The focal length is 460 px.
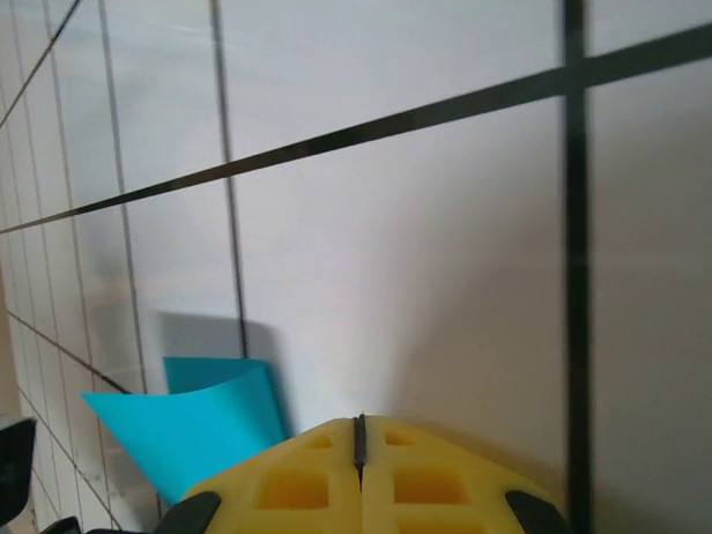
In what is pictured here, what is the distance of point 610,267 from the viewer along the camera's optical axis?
6.5 cm

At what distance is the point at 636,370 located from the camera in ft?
0.21

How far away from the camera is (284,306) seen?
0.406ft

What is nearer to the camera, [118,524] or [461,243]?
[461,243]

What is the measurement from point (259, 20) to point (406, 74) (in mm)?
54

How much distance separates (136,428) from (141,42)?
5.63 inches

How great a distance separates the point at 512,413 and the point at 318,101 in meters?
0.08

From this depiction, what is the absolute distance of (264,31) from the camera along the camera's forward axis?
0.12 meters

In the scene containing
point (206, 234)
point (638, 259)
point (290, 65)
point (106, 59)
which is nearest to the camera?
point (638, 259)

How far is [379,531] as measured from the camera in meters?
0.06

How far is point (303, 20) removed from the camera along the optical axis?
10.6cm

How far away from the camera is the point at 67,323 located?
32.7 centimetres

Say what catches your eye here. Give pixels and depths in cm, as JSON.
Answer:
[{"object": "paper", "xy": [190, 428], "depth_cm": 13.7}]

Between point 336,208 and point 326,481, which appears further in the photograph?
point 336,208

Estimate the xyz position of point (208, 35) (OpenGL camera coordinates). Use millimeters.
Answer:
(-44, 70, -137)

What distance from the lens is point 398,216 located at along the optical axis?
92 millimetres

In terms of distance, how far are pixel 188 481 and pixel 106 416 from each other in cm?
3.8

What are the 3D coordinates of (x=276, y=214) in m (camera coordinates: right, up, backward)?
(-0.021, 0.014, -0.122)
